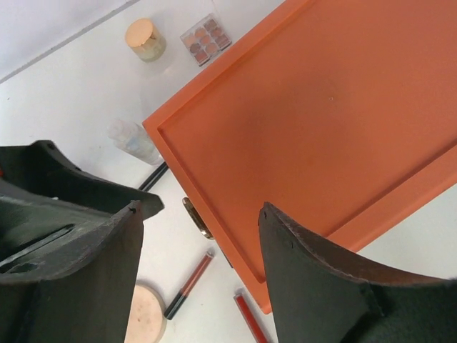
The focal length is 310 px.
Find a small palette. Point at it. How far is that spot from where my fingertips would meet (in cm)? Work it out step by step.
Where the fingertips would meet: pixel (200, 206), depth ~ 14.9 cm
Small palette: pixel (206, 39), depth ~ 50.6 cm
Forward = object depth - fingertip depth = 50.6 - 14.9 = 35.7 cm
Right of the fingertips ~ 0.6 cm
Down from the fingertips ~ -23.5 cm
Total distance = sqrt(forward**2 + right**2 + down**2) = sqrt(35.7**2 + 0.6**2 + (-23.5)**2) = 42.7 cm
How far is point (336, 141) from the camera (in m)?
0.187
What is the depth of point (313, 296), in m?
0.077
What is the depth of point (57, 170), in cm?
25.1
